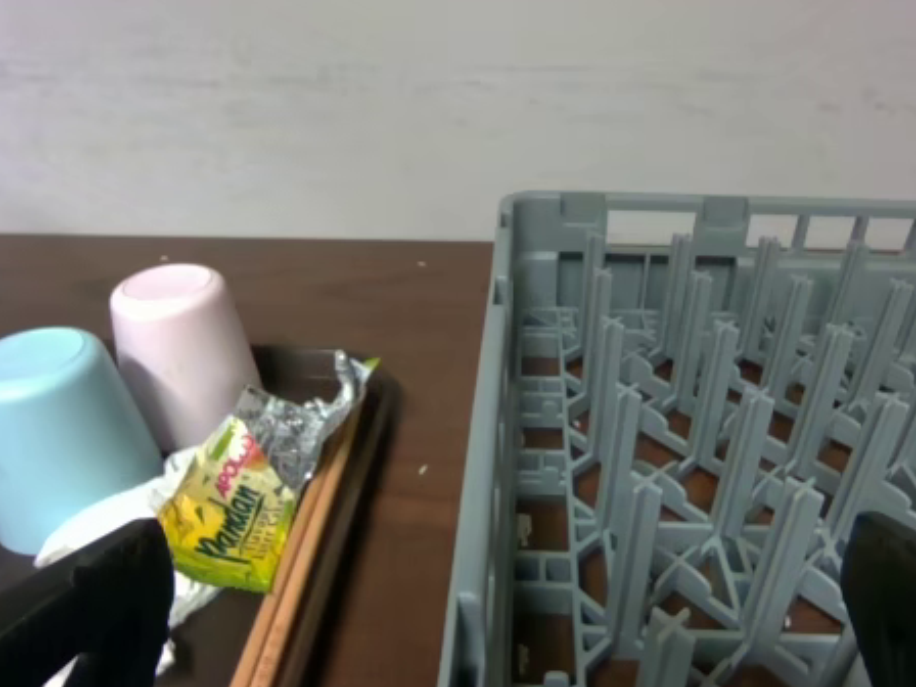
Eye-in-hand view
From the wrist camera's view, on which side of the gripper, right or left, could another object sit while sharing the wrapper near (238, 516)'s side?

left

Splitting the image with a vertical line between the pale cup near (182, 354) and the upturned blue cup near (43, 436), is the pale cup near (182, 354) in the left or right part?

right

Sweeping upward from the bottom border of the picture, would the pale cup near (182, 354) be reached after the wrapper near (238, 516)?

yes

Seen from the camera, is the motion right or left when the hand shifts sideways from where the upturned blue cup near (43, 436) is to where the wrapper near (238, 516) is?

right

